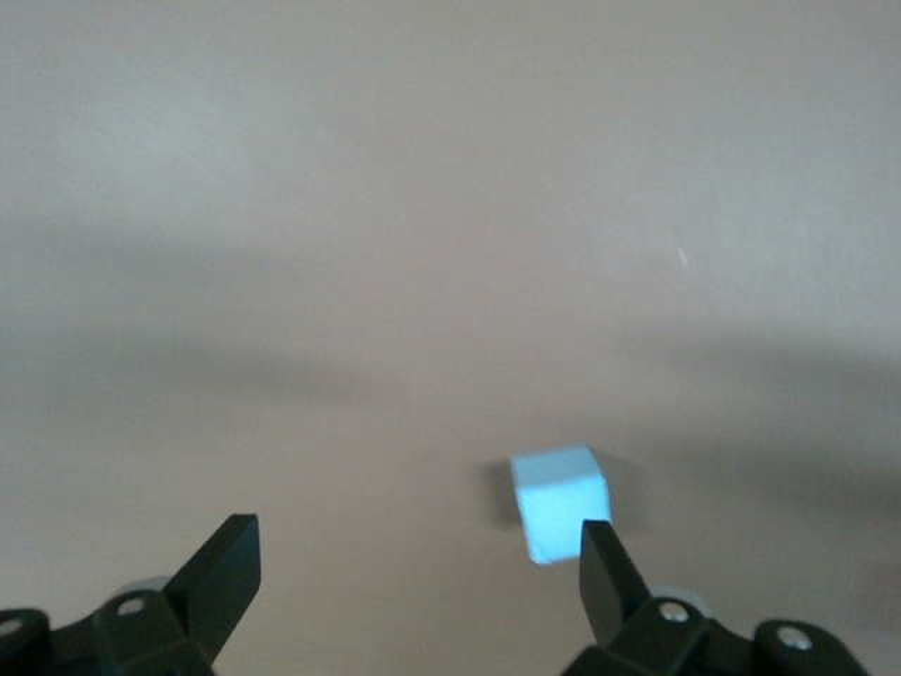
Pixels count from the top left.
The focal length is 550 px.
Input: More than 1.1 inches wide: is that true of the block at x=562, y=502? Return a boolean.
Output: True
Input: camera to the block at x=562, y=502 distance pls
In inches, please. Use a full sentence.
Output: Along the camera's viewing axis, the block at x=562, y=502 is 14.9 inches out.
